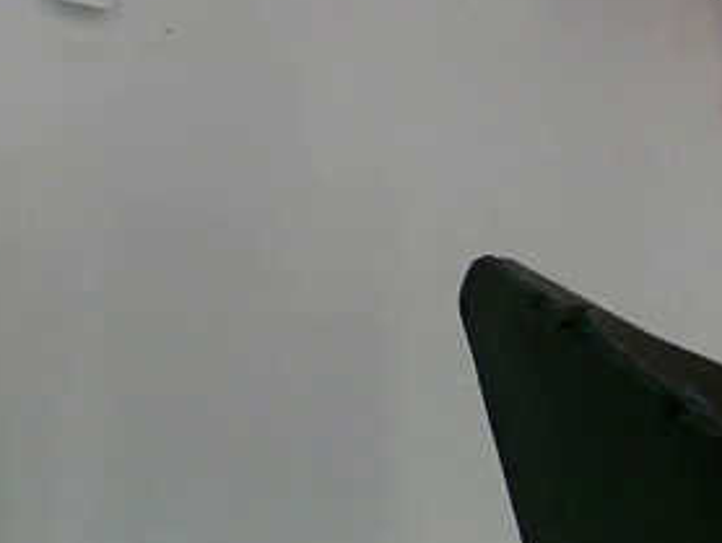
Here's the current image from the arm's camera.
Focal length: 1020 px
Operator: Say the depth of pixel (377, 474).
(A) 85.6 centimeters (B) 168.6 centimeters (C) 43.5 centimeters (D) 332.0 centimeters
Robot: C
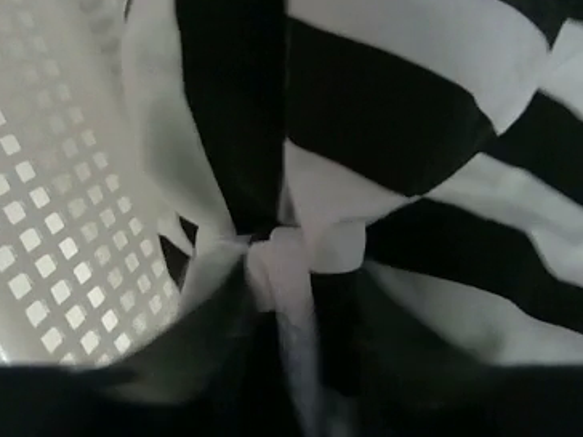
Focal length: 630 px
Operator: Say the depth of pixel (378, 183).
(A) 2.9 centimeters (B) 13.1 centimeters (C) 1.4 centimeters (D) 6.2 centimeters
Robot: B
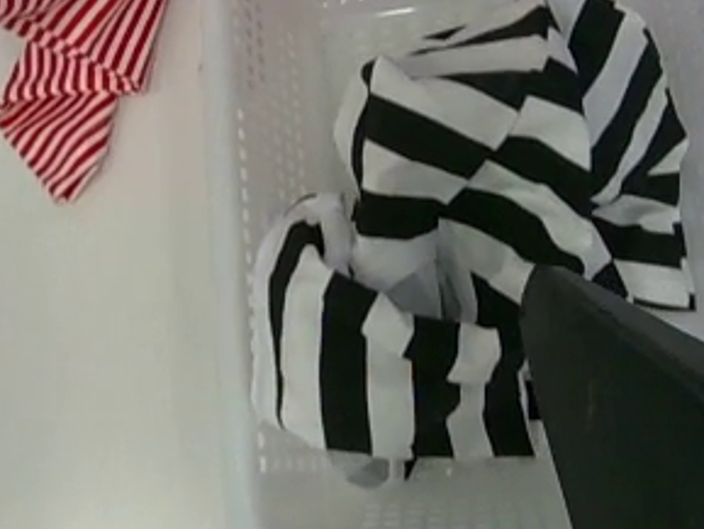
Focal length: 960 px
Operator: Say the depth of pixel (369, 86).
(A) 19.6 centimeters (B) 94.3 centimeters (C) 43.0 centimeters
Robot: C
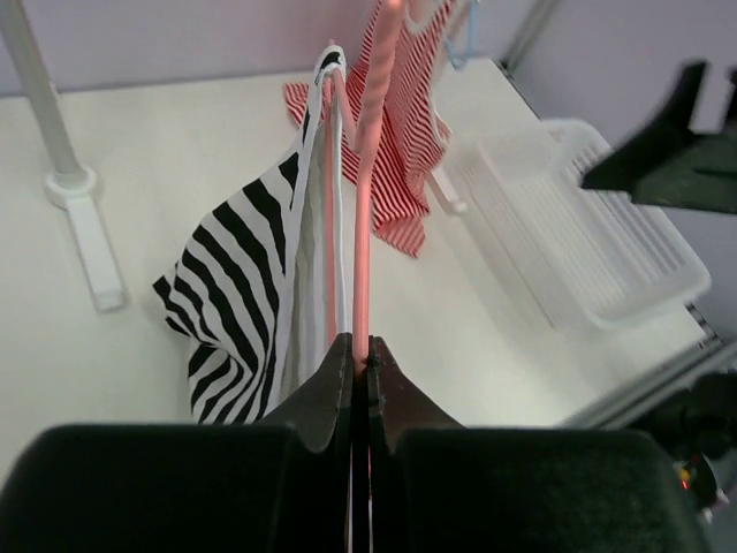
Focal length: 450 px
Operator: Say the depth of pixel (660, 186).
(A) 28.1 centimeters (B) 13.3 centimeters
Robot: A
